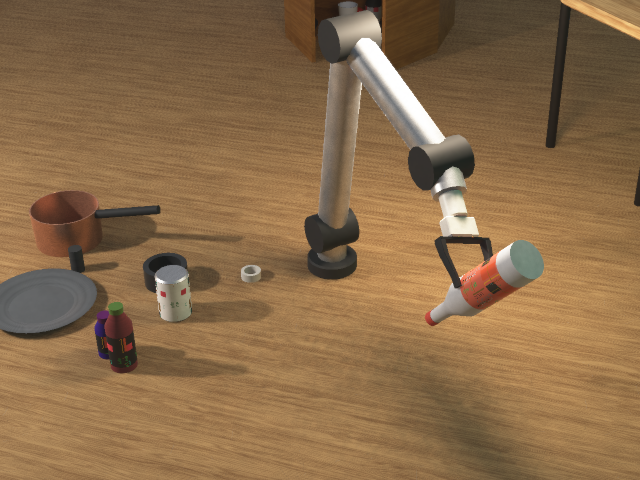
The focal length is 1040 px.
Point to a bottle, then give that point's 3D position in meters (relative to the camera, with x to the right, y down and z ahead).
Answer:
[120, 340], at (-0.409, 0.206, 2.123)

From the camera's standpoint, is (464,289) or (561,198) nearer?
(464,289)

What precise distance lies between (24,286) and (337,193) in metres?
0.77

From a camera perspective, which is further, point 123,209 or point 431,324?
point 123,209

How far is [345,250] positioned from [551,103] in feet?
2.83

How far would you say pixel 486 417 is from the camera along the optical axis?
2.03 metres

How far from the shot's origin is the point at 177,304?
2.29 meters

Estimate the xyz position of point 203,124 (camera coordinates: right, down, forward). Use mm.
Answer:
(-357, -354, 3174)

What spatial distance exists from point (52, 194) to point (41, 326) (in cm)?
46.0

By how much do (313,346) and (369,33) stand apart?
2.203 feet

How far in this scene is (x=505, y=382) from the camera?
6.961 feet

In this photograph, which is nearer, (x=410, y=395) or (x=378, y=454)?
(x=378, y=454)

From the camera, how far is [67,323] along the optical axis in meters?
2.29

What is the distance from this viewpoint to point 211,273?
8.136 ft

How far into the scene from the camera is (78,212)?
2.67 m

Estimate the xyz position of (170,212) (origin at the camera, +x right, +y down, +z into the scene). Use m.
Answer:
(-0.393, -0.072, 2.727)

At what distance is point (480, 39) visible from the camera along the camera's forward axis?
12.228ft

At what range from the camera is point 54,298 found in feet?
7.86
